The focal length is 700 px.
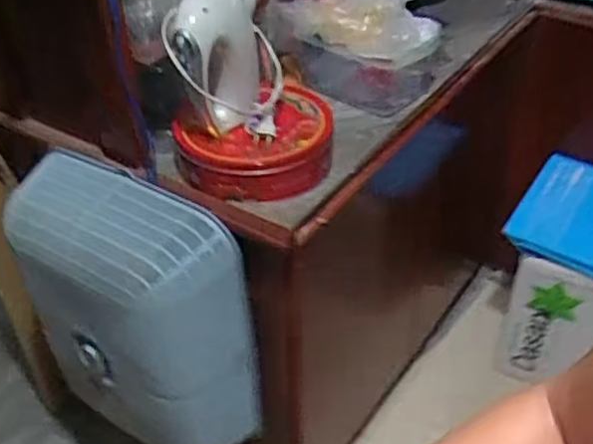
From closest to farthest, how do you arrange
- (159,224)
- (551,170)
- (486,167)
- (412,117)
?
(159,224)
(412,117)
(551,170)
(486,167)

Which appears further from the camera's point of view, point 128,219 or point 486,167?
point 486,167

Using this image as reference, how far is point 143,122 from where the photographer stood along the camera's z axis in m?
1.08

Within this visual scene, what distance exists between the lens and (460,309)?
6.491ft

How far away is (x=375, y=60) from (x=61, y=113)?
0.52 meters

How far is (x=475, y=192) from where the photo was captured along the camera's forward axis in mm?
1806

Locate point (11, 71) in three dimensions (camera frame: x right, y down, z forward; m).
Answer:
(-0.455, -0.240, 1.127)

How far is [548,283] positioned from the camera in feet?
4.96

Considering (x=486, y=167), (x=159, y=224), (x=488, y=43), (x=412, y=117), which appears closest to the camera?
(x=159, y=224)

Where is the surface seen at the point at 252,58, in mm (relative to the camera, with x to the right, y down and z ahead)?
(-71, -261, 1143)

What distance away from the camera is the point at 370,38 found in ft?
3.75

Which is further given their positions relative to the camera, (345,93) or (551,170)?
(551,170)

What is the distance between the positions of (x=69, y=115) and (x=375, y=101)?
505 millimetres

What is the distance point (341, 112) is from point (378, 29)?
144mm

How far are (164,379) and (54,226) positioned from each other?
0.28 metres

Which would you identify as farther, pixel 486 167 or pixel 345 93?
pixel 486 167

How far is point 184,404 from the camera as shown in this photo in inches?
42.62

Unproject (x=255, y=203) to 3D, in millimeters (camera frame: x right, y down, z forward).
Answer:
(-58, -26, 999)

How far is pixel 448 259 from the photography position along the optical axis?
193.2 centimetres

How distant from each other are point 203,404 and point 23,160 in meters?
0.55

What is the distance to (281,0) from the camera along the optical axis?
1.23 metres

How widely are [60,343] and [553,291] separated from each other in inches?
39.90

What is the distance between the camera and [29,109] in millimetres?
1177
